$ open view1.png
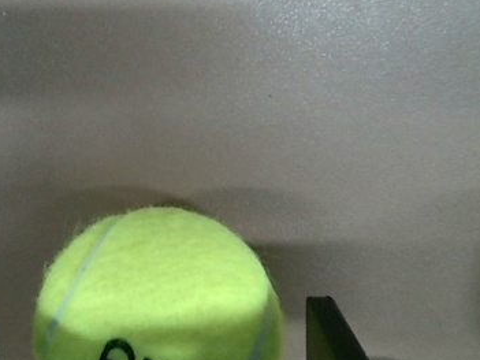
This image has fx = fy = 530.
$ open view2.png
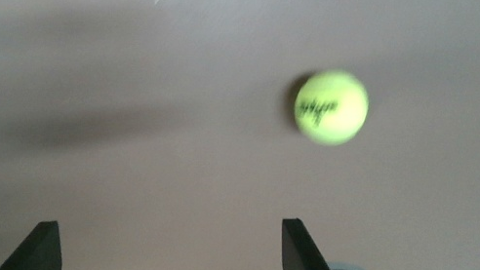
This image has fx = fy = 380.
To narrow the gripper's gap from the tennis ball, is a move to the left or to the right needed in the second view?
Right
